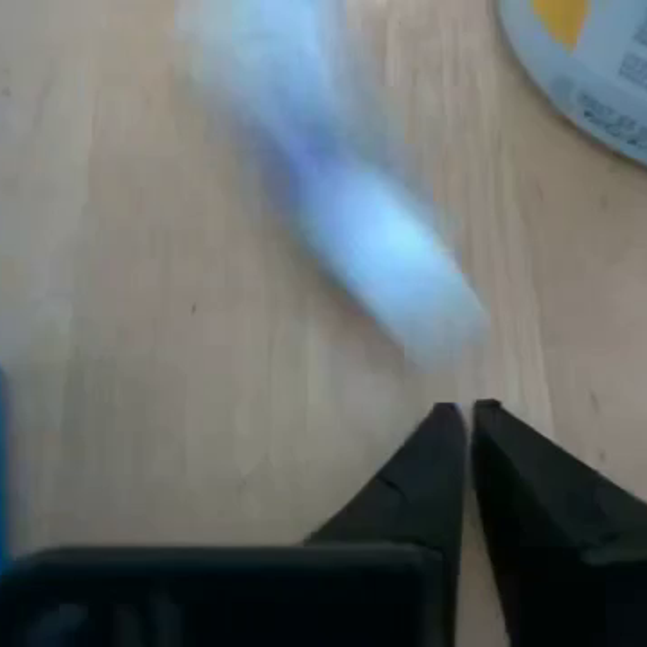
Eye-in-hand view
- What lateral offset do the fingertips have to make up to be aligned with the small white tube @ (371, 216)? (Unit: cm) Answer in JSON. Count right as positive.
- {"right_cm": -1.7}
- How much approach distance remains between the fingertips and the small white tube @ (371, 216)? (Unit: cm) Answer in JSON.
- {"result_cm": 1.5}
